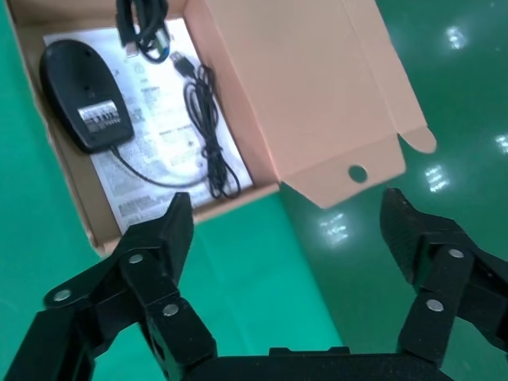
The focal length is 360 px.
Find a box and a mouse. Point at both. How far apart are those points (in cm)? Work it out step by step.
Box: at (100, 224), depth ~ 33.5 cm
Mouse: at (85, 93), depth ~ 32.6 cm
Offset in the image plane ~ 12.2 cm
Depth offset = 33.5 - 32.6 = 0.9 cm
Straight-line distance = sqrt(offset in the image plane**2 + depth offset**2) = sqrt(12.2**2 + 0.9**2) = 12.2 cm
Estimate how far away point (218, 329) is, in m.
0.37
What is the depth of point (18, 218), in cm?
30.9
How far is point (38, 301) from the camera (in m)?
0.30
